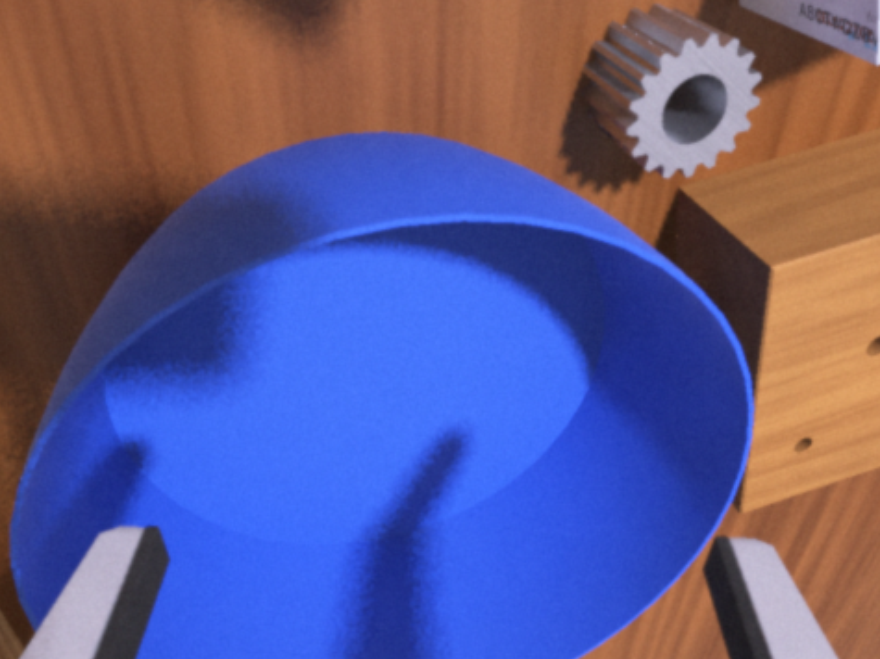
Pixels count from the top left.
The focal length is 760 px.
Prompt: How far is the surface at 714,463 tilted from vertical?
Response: ~4°

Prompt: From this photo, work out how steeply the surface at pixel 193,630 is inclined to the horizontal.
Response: ~82°

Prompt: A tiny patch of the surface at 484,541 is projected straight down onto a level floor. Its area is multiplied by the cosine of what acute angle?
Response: ~77°

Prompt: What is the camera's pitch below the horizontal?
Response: ~52°

